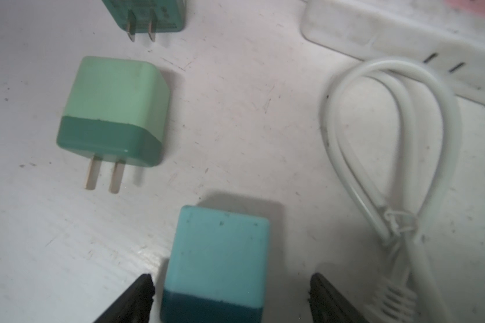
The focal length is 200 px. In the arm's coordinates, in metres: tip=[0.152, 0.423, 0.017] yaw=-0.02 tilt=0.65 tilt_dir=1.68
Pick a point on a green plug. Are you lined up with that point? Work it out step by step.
Green plug: at (117, 105)
Going straight down, the gripper lands at: (229, 283)
Gap right in the image ≈ -0.051 m
Gap up in the image ≈ 0.078 m
Image right, in the arm's axes = (cos(yaw), sin(yaw)) = (cos(-0.02), sin(-0.02)) = (1.000, -0.020)
Image up, in the arm's axes = (-sin(yaw), cos(yaw)) = (0.020, 1.000)
Move = gap right * image right + gap up * image up = -0.051 * (1.000, -0.020) + 0.078 * (0.020, 1.000) = (-0.049, 0.079) m
New position = tip + move = (0.152, 0.423) + (-0.049, 0.079) = (0.103, 0.502) m
Distance to move = sqrt((-0.049)^2 + 0.079^2) = 0.093 m
Lined up (within 0.02 m)? 0.093 >= 0.02, so no
